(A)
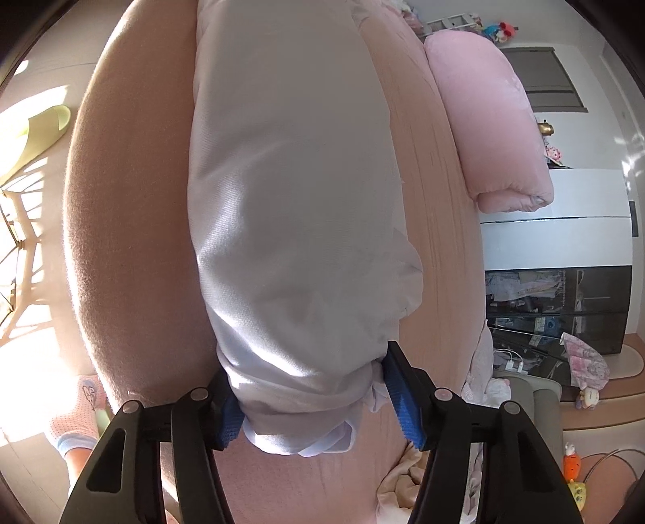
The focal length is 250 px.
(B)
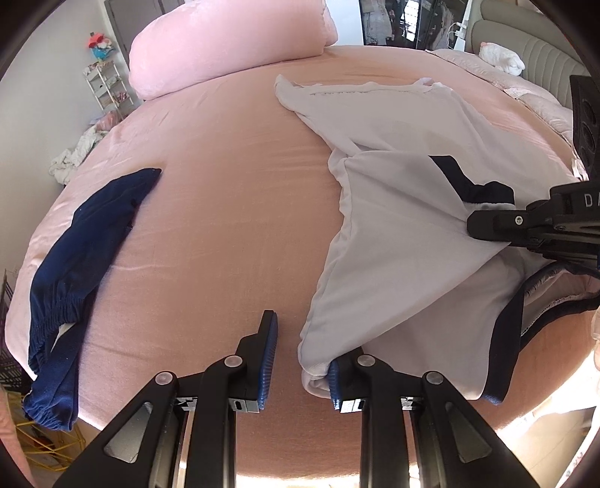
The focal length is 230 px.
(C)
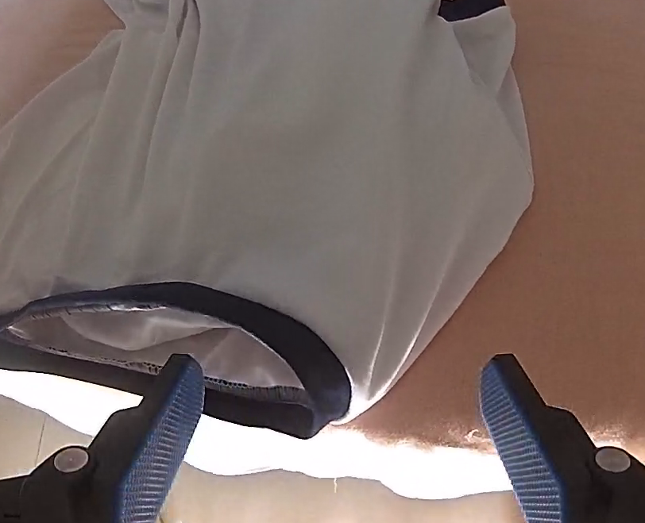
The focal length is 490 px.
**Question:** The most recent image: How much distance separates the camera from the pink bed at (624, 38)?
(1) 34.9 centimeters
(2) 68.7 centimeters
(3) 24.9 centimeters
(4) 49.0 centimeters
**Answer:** 3

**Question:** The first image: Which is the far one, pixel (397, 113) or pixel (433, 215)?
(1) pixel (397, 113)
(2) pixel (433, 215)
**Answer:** 2

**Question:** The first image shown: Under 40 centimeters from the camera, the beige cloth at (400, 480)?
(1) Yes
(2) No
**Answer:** 1

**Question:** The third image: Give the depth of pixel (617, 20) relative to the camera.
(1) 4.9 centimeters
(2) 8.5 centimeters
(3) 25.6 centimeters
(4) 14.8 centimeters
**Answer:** 3

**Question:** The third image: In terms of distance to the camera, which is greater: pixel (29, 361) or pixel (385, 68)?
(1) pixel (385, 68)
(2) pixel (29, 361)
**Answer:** 1

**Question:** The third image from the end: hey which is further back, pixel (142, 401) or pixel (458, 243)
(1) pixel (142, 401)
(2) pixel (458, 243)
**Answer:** 2

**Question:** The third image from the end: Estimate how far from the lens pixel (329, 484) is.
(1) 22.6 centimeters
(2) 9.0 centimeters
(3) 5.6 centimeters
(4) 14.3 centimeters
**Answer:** 4

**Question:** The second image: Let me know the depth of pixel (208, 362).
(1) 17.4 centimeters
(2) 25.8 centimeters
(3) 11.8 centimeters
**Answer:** 3

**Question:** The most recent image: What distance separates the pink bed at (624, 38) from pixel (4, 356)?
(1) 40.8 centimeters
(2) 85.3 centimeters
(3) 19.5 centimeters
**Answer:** 1

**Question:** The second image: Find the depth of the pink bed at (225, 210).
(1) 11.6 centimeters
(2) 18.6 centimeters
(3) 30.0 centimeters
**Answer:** 2

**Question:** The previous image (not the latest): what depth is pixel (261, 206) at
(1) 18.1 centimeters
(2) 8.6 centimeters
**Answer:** 1

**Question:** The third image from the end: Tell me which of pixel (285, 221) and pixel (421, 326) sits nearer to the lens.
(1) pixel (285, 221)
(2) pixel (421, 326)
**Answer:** 1

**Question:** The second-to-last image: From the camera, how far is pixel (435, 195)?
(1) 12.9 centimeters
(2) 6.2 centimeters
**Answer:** 1

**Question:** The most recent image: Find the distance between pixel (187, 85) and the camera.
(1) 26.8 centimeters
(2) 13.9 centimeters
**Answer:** 1

